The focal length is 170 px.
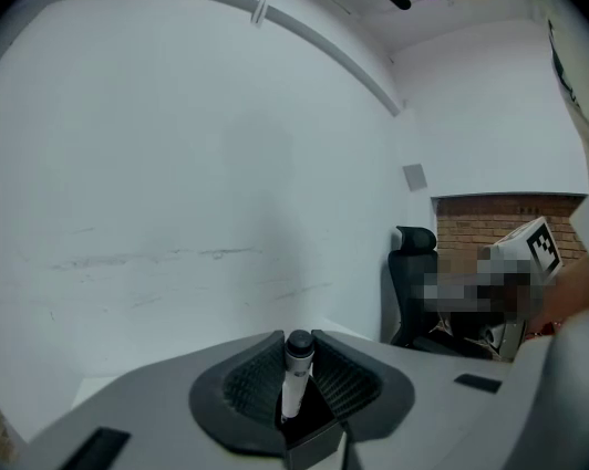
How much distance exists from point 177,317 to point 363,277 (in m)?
0.74

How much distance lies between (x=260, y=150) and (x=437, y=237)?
4.922ft

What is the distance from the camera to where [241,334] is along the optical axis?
1.298 ft

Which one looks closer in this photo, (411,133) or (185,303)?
(185,303)

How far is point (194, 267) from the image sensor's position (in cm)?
34.2

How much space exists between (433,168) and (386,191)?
0.59 meters

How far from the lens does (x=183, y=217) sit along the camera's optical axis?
0.33 meters

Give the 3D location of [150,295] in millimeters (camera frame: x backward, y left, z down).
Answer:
(-279, 314, 125)

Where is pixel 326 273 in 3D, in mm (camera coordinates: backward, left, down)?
(-588, -115, 140)

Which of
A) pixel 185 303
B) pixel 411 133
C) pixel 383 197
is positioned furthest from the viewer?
pixel 411 133

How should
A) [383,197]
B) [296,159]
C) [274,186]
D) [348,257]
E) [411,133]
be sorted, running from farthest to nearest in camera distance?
[411,133] → [383,197] → [348,257] → [296,159] → [274,186]

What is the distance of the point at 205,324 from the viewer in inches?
13.55

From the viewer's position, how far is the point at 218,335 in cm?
36.0

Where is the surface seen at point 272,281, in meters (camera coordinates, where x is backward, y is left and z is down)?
(-0.461, 0.062, 0.133)

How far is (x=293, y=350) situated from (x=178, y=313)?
365mm

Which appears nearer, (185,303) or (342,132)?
(185,303)

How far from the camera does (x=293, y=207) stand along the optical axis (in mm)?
512

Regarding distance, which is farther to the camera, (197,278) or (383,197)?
(383,197)

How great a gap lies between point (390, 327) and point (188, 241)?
1.29 m

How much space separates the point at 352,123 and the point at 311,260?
2.308 ft

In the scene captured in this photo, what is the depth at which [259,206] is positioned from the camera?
1.459 feet

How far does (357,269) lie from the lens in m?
0.70

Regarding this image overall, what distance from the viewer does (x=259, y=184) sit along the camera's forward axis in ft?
1.46
